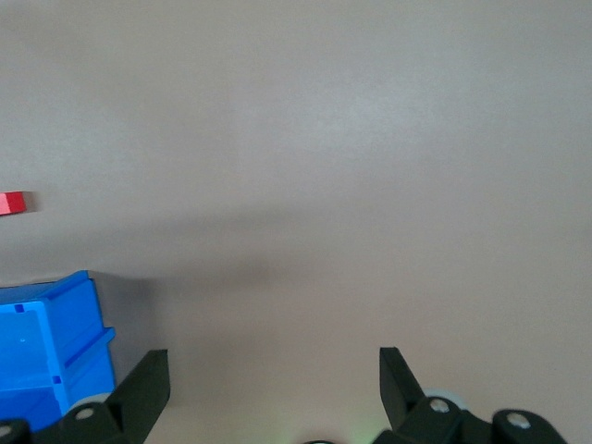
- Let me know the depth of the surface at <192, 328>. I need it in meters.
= 0.668
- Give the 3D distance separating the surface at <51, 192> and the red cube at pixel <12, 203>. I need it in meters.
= 0.059
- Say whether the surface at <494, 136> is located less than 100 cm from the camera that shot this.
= Yes
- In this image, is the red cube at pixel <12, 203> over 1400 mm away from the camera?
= No
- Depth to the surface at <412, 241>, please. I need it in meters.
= 0.630
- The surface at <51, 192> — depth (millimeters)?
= 626
